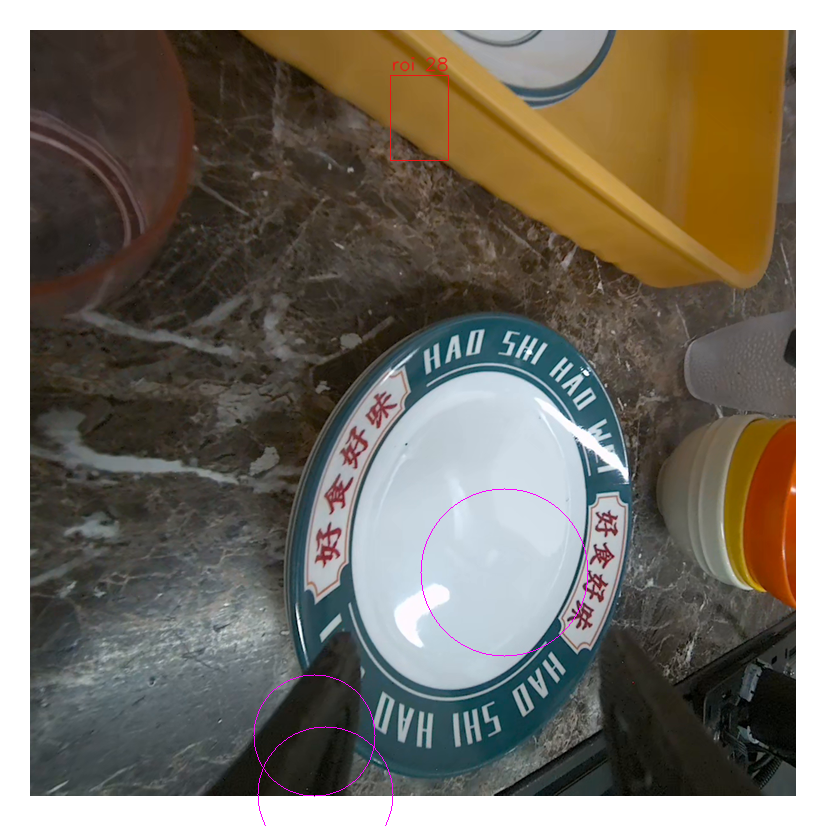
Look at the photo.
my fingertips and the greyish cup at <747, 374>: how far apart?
Around 0.308m
